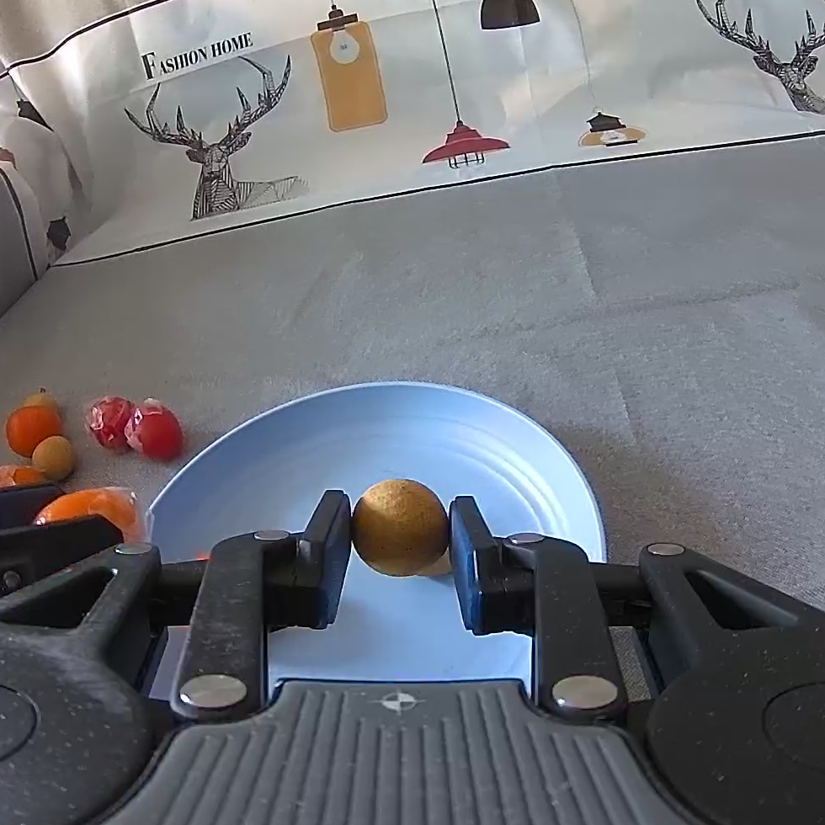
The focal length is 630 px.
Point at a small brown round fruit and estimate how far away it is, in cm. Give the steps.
Pixel: (401, 525)
Edge pixels: (398, 478), (402, 576)
Span in pixels = √((402 − 398)² + (576 − 478)²) = 98 px
True span ≈ 2.2 cm
Distance = focal length × true span / span in pixels = 630 × 2.2 / 98 = 14.1 cm
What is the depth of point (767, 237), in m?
0.364
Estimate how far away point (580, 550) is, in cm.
9.6
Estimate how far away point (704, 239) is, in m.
0.378
